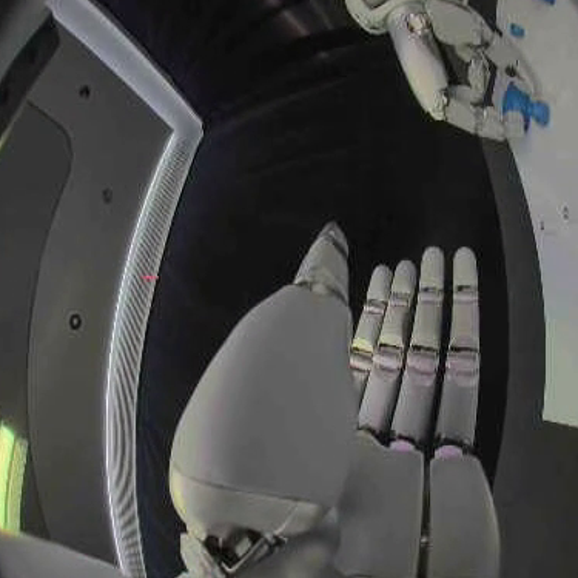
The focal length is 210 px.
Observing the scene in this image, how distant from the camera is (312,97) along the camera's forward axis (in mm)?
896

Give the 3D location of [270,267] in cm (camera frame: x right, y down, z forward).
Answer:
(-6.5, -6.1, 73.9)

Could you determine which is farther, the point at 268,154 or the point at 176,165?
the point at 176,165

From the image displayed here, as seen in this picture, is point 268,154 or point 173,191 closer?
point 268,154

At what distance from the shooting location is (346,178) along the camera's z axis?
2.240 feet

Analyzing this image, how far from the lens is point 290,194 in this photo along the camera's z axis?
783mm

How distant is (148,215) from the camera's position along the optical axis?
109.8cm

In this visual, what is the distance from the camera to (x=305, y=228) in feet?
2.326

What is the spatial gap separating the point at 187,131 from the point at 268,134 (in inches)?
28.85

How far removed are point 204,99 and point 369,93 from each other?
3.671 ft

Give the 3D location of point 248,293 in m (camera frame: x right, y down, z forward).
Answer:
(-0.145, 0.012, 0.757)

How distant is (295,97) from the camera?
3.151 feet

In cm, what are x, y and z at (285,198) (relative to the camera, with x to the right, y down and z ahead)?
(-1.5, -28.3, 79.1)

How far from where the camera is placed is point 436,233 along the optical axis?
1.627 feet

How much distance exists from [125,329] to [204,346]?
62.8 cm

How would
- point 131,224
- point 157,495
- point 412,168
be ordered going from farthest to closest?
1. point 131,224
2. point 157,495
3. point 412,168

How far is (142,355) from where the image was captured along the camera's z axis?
1046mm

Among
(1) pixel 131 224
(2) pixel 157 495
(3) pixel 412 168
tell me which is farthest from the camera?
(1) pixel 131 224

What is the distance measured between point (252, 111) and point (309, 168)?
0.669m

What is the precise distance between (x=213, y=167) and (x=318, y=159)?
683 mm

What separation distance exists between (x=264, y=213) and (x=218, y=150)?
65.6 centimetres

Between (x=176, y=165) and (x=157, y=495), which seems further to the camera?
(x=176, y=165)

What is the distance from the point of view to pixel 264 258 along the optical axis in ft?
2.506
